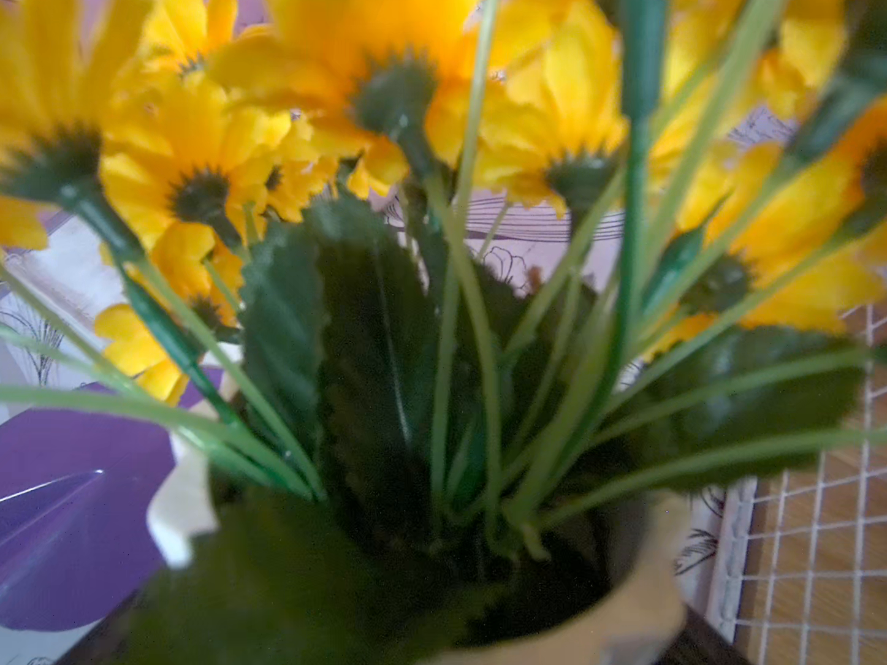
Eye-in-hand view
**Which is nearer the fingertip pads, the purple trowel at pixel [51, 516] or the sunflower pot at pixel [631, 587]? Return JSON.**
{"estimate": "sunflower pot"}

